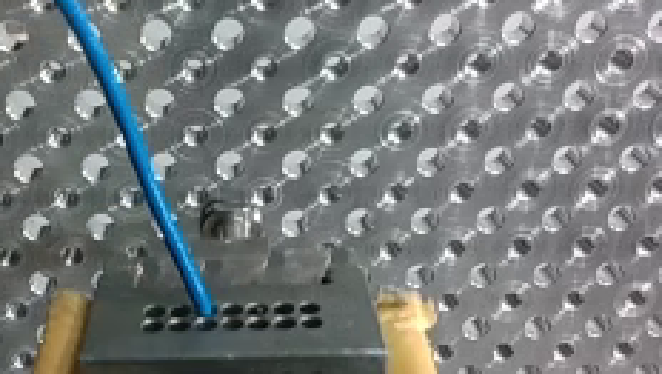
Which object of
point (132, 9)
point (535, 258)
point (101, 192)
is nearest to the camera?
point (132, 9)

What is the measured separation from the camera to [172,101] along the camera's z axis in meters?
0.244

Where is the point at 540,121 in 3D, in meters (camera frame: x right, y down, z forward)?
(0.061, -0.019, 0.263)

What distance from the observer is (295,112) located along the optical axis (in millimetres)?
250

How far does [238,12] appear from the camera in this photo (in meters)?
0.235

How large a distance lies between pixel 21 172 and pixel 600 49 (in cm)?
17.1

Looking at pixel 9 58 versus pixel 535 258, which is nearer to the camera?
pixel 9 58

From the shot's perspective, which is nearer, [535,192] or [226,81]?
[226,81]

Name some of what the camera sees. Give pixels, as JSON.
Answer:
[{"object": "connector", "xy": [226, 352]}]

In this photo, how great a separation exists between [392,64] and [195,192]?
69mm

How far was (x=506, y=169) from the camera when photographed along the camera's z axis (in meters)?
0.267

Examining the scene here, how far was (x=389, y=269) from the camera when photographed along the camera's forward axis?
27.8cm

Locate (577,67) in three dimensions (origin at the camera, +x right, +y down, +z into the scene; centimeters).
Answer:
(6.9, -3.4, 25.5)

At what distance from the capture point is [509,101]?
10.13 inches

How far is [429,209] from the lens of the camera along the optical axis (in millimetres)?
270

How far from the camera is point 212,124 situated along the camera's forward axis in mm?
248

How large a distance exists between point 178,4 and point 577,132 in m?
0.122

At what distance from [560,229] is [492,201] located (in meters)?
0.025
